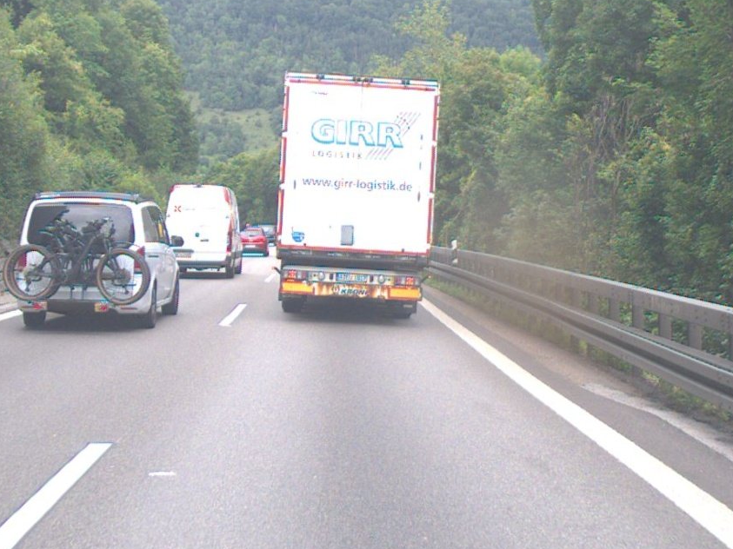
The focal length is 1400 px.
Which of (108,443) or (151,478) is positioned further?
(108,443)

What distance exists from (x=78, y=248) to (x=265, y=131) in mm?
5115

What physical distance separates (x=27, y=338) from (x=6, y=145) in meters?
12.2

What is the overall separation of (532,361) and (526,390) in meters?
3.61

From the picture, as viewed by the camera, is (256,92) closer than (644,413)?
No

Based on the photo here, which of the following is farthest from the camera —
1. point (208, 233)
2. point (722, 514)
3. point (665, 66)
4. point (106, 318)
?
point (208, 233)

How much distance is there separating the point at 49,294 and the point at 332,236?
5.21m

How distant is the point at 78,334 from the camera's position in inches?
747

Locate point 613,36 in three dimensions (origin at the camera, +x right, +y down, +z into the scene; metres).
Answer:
(5.81, -5.35, 32.87)

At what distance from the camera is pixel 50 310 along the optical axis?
59.7 feet

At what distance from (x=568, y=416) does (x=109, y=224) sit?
8582mm

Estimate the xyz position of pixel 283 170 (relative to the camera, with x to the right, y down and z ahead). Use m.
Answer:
(-1.31, -1.58, 22.29)

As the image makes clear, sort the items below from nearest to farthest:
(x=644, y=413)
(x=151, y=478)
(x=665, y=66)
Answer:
(x=151, y=478)
(x=644, y=413)
(x=665, y=66)

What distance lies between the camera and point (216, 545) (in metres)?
6.76

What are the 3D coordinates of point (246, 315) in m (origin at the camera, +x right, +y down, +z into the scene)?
(-2.07, 0.67, 24.24)

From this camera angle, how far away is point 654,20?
31.5m

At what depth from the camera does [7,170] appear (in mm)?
29997

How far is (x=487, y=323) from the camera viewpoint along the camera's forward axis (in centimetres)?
2499

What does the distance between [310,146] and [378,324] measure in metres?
3.11

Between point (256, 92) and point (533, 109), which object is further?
point (533, 109)

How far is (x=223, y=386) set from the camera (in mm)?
13513

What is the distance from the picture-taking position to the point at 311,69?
22.2m

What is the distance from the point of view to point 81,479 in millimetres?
8394
